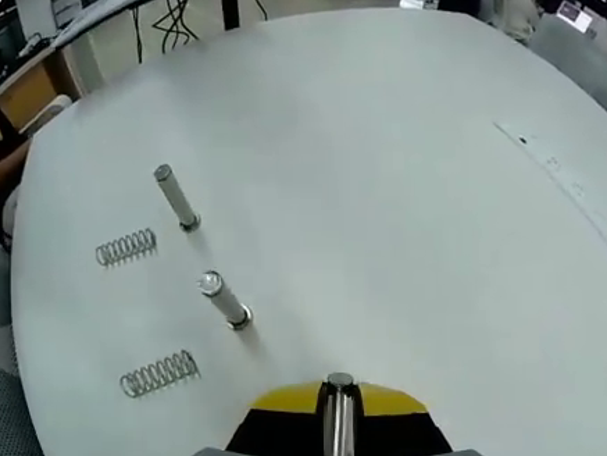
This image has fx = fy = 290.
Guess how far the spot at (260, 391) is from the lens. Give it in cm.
roughly 14.9 cm

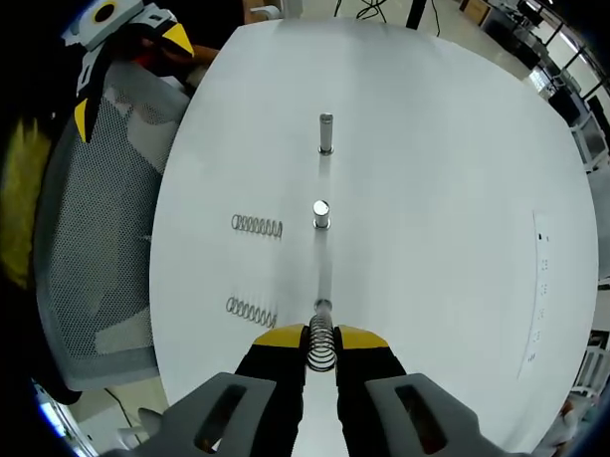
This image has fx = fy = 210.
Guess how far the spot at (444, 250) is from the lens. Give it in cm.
roughly 19.5 cm

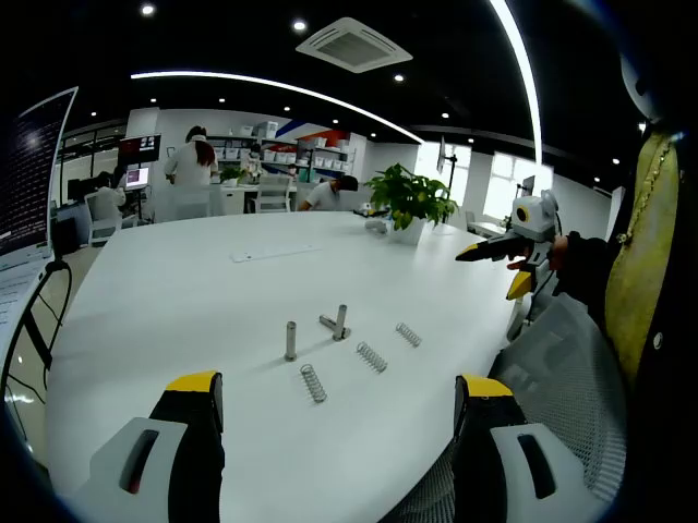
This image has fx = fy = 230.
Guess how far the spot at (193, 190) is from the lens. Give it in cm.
roughly 103.7 cm

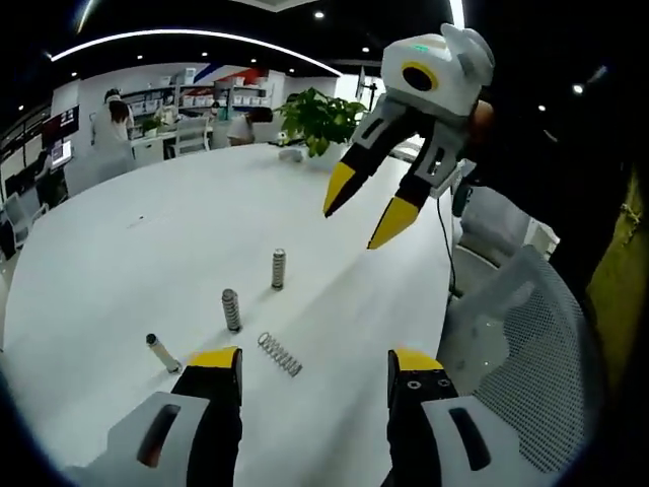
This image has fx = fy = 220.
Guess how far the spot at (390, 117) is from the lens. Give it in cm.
roughly 15.3 cm

